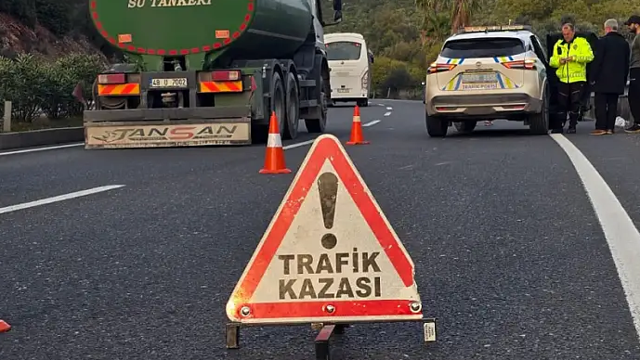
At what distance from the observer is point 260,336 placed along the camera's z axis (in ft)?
14.9

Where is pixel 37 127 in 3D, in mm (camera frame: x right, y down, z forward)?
(-5120, -953, 21240)

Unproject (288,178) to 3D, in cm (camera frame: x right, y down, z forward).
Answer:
(-30, -1, 1093)

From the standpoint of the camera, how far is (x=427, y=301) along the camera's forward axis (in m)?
5.07

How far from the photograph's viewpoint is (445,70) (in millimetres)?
16974

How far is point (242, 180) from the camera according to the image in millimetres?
10831

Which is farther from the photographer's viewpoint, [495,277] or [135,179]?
[135,179]

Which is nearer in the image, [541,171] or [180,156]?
[541,171]

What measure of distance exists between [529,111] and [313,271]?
511 inches

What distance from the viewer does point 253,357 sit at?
4194 millimetres

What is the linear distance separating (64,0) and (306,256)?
234ft

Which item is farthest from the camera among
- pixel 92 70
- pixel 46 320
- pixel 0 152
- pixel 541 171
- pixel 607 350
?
pixel 92 70

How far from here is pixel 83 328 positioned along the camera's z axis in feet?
15.4

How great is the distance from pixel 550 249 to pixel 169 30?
11.7 metres

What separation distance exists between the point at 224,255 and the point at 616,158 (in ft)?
23.1

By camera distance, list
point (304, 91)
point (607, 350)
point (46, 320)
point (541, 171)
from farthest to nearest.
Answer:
1. point (304, 91)
2. point (541, 171)
3. point (46, 320)
4. point (607, 350)

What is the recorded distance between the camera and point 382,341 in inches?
173

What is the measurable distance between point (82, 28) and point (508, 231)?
71.2 m

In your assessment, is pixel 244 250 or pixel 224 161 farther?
pixel 224 161

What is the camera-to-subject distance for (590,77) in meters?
18.2

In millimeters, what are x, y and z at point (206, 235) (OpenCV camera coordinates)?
(-698, 341, 7180)

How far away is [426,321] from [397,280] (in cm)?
19

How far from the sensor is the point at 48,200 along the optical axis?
9.30 metres
